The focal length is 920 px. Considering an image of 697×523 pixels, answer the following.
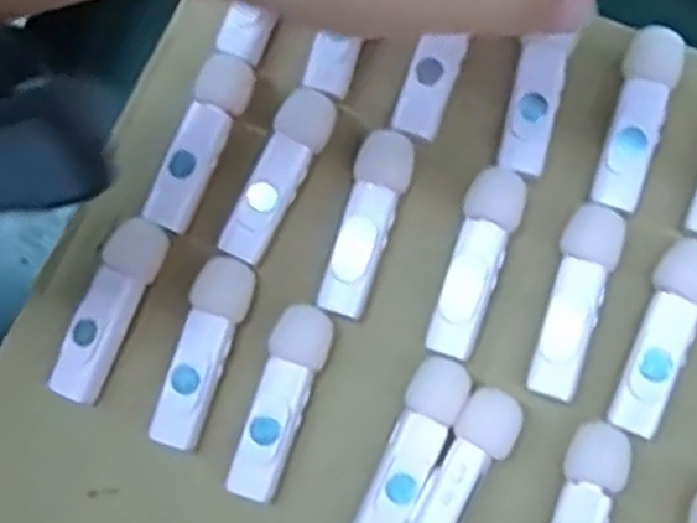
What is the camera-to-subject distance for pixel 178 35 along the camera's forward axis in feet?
1.15

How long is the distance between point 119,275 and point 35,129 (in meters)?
0.12

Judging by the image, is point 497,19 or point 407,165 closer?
point 497,19

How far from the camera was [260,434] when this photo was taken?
0.30 m

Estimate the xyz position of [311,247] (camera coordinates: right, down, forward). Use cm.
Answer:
(-1.3, -0.5, 33.0)

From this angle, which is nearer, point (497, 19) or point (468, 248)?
point (497, 19)

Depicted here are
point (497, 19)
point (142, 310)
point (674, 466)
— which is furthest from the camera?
point (142, 310)

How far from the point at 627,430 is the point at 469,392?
0.05 m

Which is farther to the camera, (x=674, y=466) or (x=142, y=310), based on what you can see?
(x=142, y=310)

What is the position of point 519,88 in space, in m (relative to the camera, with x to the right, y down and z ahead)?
(0.059, -0.060, 0.312)

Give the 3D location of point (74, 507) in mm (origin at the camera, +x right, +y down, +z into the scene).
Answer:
(-93, 84, 323)

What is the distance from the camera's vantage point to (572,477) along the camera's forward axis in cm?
28.9

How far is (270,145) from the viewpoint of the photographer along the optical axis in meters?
0.32

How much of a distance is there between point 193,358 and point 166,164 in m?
0.07

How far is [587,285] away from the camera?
0.974 ft

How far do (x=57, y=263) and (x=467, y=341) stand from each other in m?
0.15

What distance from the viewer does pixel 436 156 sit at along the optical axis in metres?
0.32

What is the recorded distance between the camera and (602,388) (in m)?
0.30

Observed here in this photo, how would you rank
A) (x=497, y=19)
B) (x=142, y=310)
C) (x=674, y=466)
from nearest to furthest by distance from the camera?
(x=497, y=19) → (x=674, y=466) → (x=142, y=310)

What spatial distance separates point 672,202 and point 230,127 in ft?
0.52

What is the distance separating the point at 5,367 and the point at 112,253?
5.6cm

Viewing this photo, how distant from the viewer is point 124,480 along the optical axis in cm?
32.2

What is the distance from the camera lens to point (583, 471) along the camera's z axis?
0.949 ft
